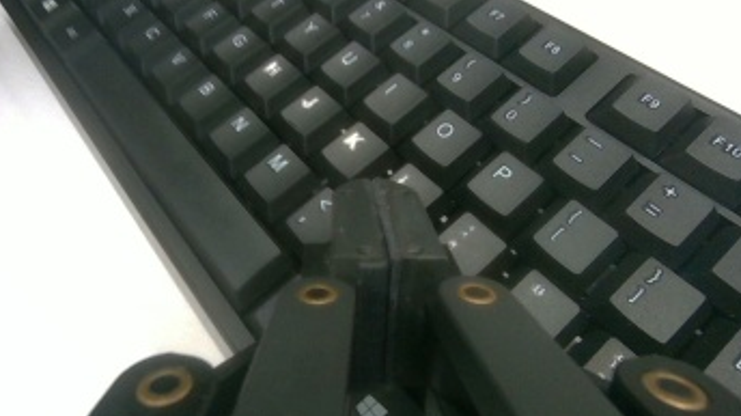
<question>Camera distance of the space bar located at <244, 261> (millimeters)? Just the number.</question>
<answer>112</answer>
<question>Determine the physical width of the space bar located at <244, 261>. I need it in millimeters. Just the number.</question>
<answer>16</answer>
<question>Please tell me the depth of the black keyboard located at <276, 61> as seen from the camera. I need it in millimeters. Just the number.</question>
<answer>140</answer>
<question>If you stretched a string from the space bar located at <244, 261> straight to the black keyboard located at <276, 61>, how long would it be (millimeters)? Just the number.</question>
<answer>62</answer>
